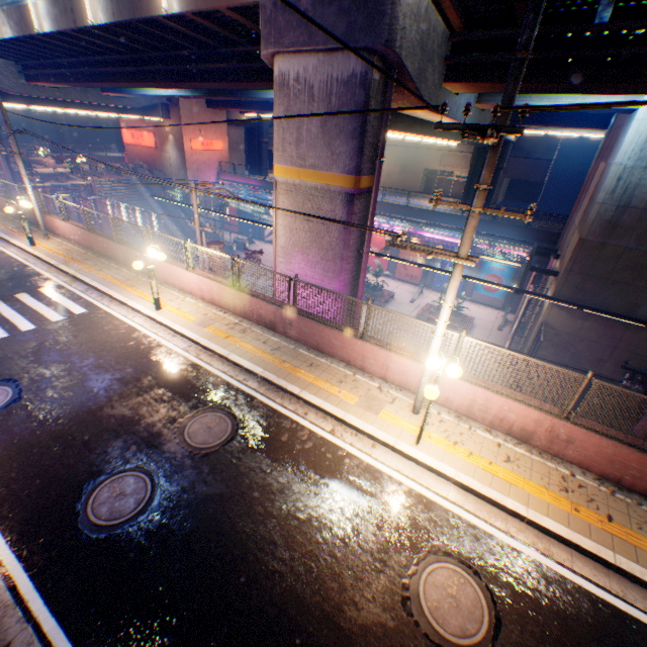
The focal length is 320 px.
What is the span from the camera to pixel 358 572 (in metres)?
5.37

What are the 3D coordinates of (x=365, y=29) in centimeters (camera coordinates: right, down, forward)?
(99, -692, 762)

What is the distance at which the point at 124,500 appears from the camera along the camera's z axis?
20.0ft

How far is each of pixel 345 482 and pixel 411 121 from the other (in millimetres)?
13463

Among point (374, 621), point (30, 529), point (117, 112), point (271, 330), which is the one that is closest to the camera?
point (374, 621)

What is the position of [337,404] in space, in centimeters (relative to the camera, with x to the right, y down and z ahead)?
(36, 212, 842)

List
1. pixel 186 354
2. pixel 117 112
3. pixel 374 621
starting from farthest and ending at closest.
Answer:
1. pixel 117 112
2. pixel 186 354
3. pixel 374 621

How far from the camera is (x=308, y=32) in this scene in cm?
834

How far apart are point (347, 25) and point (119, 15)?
11.0 m

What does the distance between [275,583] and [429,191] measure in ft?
175

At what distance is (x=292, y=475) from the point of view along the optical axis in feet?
22.3

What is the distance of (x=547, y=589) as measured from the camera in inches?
211

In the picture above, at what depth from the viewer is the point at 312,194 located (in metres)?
10.2

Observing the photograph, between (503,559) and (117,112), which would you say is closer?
(503,559)

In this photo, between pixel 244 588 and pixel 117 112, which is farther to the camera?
pixel 117 112

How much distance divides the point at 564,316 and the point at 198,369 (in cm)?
1690

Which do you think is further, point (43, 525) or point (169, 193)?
point (169, 193)

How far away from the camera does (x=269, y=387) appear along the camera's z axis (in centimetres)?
907

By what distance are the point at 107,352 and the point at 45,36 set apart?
19.3 m

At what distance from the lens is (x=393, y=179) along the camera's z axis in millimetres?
49500

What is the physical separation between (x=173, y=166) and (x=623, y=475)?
4574 centimetres

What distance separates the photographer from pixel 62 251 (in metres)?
16.4

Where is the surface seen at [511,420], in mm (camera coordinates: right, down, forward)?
(4470, 2301, 7711)
